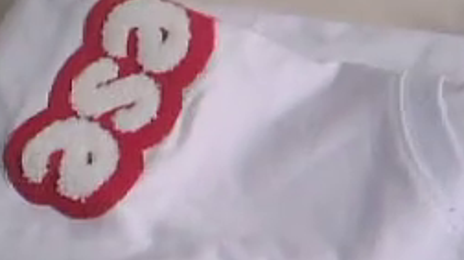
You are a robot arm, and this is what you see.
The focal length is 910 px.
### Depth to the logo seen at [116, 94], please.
42.2 cm.

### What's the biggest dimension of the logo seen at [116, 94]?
Estimated 11.3 cm.

